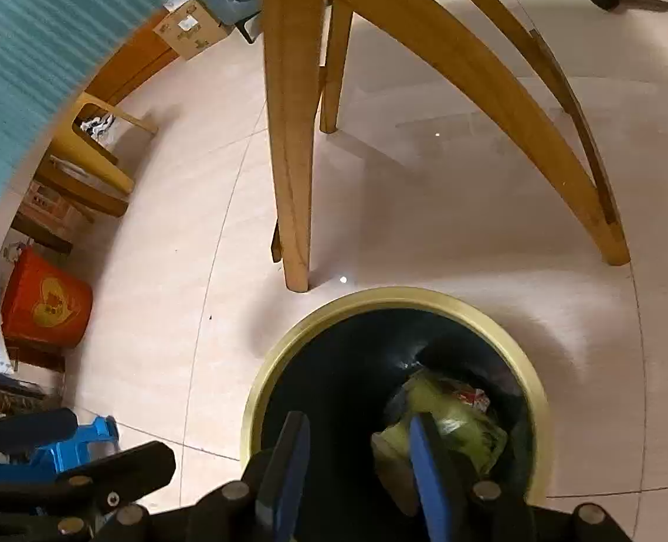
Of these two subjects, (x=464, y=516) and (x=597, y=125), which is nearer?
(x=464, y=516)

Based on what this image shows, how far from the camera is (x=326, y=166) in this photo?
71.3 cm

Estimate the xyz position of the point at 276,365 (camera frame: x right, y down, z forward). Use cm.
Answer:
(-4.7, 7.5, 28.1)

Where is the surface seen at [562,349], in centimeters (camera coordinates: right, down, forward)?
(29.8, 9.3, 39.4)

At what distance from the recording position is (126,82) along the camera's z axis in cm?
202.9

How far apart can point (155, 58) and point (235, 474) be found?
2.466 m

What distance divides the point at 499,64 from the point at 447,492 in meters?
0.260

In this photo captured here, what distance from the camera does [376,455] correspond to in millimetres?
362

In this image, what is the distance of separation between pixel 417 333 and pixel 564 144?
224mm

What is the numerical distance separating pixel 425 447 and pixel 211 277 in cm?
70.6

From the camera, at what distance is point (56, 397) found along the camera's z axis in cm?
93.1

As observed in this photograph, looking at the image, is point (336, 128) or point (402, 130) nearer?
point (402, 130)

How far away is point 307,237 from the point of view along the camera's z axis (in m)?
0.430

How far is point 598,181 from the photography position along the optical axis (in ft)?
1.000

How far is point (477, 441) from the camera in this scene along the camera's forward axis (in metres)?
0.363

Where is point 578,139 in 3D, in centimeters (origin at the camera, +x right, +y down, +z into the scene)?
(41.9, -25.3, 49.8)

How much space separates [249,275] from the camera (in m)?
0.685

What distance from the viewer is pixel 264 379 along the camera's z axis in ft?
0.914

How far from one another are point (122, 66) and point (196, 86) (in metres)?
1.236

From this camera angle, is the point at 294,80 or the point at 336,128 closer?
the point at 294,80

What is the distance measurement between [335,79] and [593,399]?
684 mm

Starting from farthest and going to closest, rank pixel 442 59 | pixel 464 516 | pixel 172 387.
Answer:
pixel 172 387 > pixel 442 59 > pixel 464 516

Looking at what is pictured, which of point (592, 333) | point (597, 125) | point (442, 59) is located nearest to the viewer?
point (442, 59)
